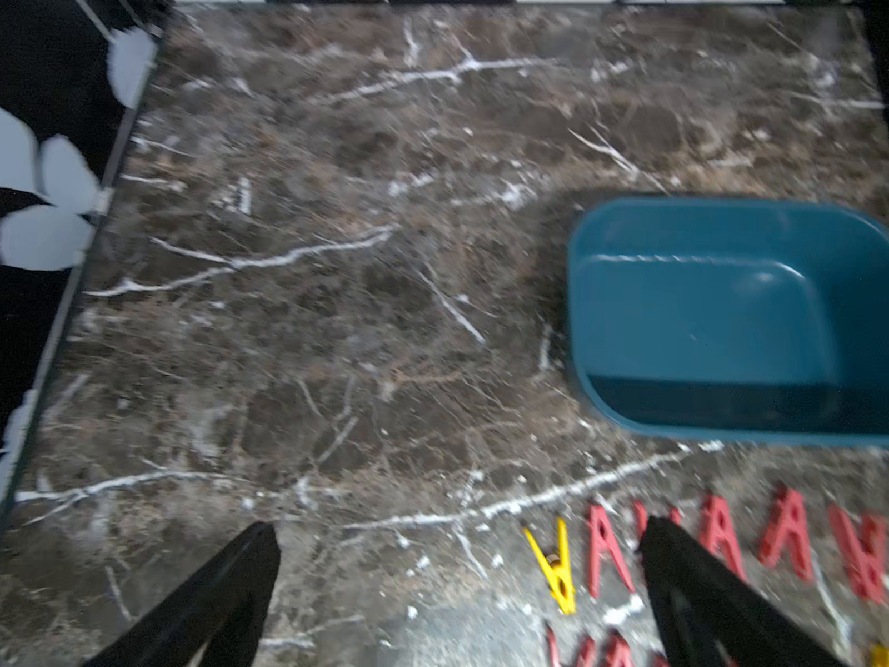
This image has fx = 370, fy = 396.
L/R offset from the fingertips to the yellow clothespin seen at (554, 566) - right: 7 centimetres
jaw tips to the yellow clothespin seen at (554, 566) forward along the gripper's axis - 11 centimetres
the glossy teal storage box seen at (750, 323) distance along gripper axis - 22 centimetres
lateral move to align with the glossy teal storage box - right: 26 centimetres
